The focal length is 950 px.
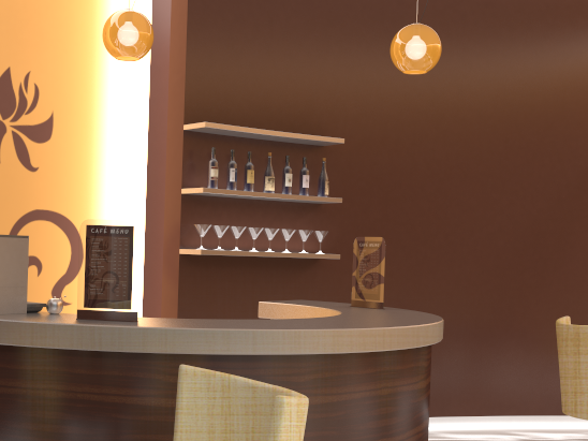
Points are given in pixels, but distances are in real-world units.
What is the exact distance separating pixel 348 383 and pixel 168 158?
3.20 meters

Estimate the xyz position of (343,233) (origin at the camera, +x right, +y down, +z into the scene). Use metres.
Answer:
(0.39, 0.10, 7.53)

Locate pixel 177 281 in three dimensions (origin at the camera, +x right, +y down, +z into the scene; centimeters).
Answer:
(-82, 43, 662)

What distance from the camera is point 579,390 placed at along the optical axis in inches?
260

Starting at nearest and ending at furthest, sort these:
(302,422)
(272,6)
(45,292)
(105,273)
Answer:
1. (302,422)
2. (105,273)
3. (45,292)
4. (272,6)

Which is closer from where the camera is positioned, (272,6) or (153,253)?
(272,6)

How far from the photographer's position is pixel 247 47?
703 cm

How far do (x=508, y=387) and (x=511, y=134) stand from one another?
6.96ft

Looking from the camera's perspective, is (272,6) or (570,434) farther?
(570,434)

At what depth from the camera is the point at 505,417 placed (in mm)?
8248

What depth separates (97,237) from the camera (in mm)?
3861

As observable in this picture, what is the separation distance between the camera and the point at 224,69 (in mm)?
6901

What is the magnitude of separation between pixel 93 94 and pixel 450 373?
3662 mm

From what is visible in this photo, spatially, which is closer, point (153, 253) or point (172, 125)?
point (172, 125)

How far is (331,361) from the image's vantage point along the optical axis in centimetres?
392

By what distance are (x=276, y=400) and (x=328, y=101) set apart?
514cm

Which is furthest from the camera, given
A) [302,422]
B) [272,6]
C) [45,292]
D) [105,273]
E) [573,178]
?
[573,178]

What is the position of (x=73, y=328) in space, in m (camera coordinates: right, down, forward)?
(-0.85, 0.42, 3.60)

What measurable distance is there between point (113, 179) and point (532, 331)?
376 cm

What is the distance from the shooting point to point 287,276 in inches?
285

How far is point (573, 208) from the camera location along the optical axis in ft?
27.5

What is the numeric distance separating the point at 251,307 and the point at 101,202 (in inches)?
54.0

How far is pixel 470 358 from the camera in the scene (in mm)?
8038
